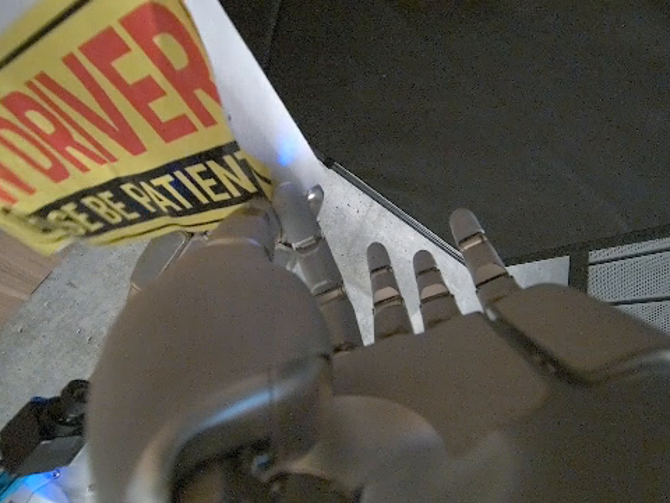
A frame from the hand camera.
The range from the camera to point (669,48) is 354 millimeters.
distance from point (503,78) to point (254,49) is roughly 478 millimeters
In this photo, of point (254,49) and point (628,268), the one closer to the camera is point (254,49).
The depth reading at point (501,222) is 717 millimeters.
